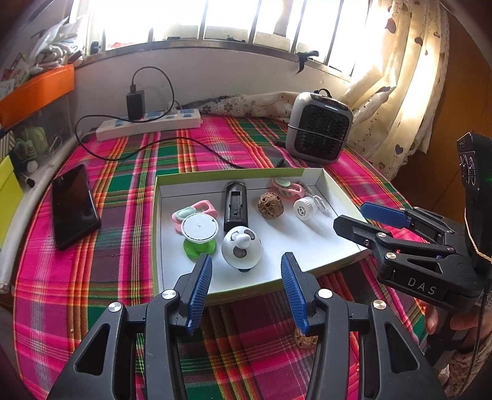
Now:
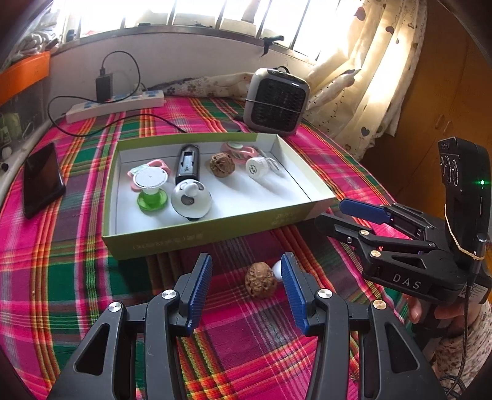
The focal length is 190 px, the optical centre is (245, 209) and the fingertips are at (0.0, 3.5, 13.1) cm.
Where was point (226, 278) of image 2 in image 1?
[275, 329]
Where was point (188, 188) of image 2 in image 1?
[241, 239]
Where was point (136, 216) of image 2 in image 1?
[183, 263]
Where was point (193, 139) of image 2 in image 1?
[239, 175]
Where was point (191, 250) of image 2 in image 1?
[242, 302]
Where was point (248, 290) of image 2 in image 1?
[297, 342]
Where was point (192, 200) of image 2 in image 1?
[244, 252]
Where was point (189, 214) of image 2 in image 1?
[241, 266]
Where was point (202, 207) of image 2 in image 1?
[253, 257]
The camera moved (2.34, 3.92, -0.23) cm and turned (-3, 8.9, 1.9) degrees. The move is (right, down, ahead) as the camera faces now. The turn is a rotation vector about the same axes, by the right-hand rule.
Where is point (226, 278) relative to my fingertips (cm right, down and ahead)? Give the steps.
In image 1: (275, 329)
Lens distortion: too large to triangulate
Depth by eye ≈ 15.2 cm
Right of the camera ≈ -1.6 cm
Down from the camera ≈ 5.8 cm
From the fingertips = (right, down, depth) - fingertips = (-1.6, 5.8, 15.2) - (0.0, 3.5, 13.1) = (-1.6, 2.3, 2.1) cm
Between the fingers? no
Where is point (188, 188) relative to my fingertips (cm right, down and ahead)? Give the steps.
In image 1: (241, 239)
Lens distortion: small
Corrected for the turn = (241, 239) rotated by (3, -8.9, -1.9) degrees = (212, 230)
Parallax in y = 230 - 188 = 42 px
Pixels from centre = 230 - 209 = 21 px
Depth = (focal length × move down - pixels from centre × move ahead) / parallax = (190 × 3.92 - 21 × (-0.23)) / 42 = (744.8 - (-4.83)) / 42 = 749.63 / 42 = 17.8 cm
Right of the camera ≈ -5.6 cm
Down from the camera ≈ -2.0 cm
From the fingertips = (right, down, depth) - fingertips = (-5.6, -2.0, 17.8) - (0.0, 3.5, 13.1) = (-5.6, -5.5, 4.7) cm
Between the fingers? no
